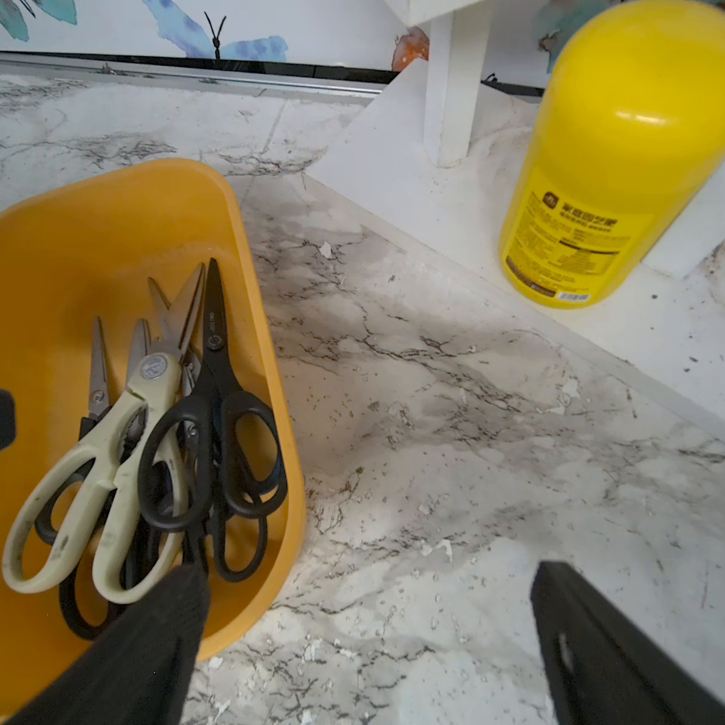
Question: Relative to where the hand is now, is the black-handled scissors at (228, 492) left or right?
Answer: left

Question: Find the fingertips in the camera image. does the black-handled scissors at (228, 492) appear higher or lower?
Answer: higher

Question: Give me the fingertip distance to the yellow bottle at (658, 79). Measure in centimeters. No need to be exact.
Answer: 18

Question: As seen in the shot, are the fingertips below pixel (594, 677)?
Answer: no

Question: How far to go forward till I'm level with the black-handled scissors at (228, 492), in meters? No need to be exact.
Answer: 0.08

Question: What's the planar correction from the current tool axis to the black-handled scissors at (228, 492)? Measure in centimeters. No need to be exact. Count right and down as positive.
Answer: -6, 5

